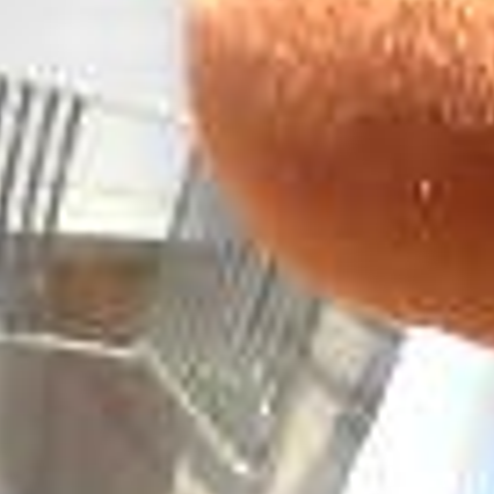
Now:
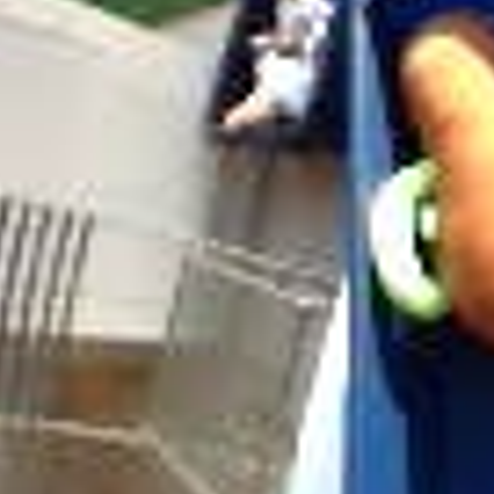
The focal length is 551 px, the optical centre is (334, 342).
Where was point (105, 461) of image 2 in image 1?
[101, 369]
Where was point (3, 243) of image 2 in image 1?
out of view
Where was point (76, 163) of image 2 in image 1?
[67, 33]
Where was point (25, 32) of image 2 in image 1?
out of view
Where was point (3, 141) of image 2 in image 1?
out of view
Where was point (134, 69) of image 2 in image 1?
out of view
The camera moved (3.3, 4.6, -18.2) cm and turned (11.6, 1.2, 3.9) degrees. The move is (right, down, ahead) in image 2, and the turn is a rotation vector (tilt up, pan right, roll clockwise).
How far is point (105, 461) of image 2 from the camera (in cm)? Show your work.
In image 1: (101, 369)
Lens distortion: too large to triangulate
Depth ~ 227.3 cm
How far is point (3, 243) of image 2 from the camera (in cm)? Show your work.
In image 1: out of view, so can't triangulate
Depth ~ 104.5 cm
